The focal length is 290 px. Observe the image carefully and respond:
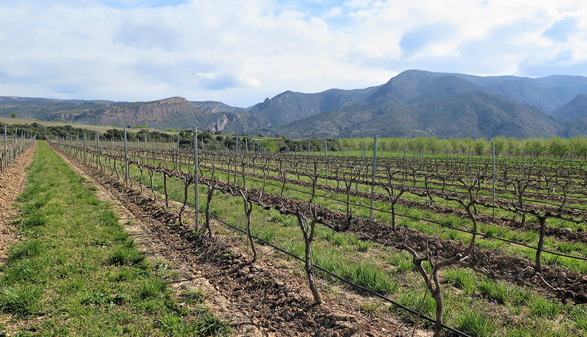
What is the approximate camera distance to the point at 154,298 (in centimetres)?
405

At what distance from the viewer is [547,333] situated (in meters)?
3.38

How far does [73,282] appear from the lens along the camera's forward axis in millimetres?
4273

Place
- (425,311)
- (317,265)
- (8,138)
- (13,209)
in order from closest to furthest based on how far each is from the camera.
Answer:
(425,311), (317,265), (13,209), (8,138)

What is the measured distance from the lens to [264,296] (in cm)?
412

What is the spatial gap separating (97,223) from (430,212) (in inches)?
382

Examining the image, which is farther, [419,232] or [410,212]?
[410,212]

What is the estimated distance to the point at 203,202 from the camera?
9.77m

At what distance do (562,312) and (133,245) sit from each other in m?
7.07

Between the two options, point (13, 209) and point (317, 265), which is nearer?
point (317, 265)

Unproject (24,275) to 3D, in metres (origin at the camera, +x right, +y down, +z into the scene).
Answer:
(-4.09, 1.62, 4.40)

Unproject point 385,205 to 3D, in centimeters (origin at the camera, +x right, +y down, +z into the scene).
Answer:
(327, 132, 1023)

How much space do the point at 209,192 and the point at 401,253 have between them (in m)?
4.19

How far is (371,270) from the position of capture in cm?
463

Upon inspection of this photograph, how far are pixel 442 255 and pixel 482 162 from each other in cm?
2963

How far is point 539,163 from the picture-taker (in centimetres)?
3206

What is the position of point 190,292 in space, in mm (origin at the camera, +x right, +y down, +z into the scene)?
(-1492, 1790, 4195)

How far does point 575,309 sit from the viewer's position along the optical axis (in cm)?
388

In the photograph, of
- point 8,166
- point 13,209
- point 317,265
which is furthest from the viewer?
point 8,166

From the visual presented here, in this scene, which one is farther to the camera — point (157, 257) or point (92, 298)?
point (157, 257)

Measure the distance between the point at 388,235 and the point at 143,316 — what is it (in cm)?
547

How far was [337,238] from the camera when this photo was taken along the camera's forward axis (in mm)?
6609

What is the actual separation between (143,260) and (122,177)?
36.7 feet
